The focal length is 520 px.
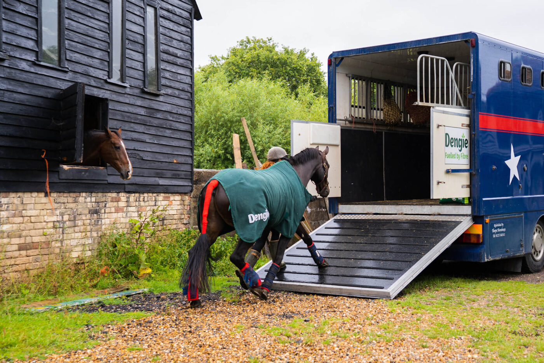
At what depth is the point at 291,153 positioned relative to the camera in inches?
289

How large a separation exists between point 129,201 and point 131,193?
0.16m

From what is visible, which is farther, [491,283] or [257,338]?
[491,283]

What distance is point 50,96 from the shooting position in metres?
7.07

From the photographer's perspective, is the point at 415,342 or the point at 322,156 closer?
the point at 415,342

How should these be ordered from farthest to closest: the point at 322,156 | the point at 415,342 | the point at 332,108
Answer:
the point at 332,108 → the point at 322,156 → the point at 415,342

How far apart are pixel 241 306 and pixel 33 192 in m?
3.34

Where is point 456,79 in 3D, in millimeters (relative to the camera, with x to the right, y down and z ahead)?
(3381, -1863, 9508)

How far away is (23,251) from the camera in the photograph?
6641 mm

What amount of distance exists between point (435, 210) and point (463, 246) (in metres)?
0.62

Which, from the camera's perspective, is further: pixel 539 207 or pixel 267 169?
pixel 539 207

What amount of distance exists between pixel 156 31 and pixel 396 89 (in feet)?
14.8

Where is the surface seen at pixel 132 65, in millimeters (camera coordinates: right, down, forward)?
(-2357, -1947, 8766)

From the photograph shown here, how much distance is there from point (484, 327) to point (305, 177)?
2782mm

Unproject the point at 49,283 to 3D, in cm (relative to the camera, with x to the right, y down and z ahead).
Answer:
(-279, 128, 654)

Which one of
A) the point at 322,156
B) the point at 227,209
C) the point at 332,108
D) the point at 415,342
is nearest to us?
the point at 415,342

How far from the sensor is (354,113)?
863 centimetres

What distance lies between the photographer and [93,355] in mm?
3822

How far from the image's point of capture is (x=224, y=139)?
24.3 metres

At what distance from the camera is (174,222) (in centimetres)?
957

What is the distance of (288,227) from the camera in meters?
5.84

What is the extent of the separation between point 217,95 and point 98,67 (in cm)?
1793

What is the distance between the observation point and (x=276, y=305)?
215 inches
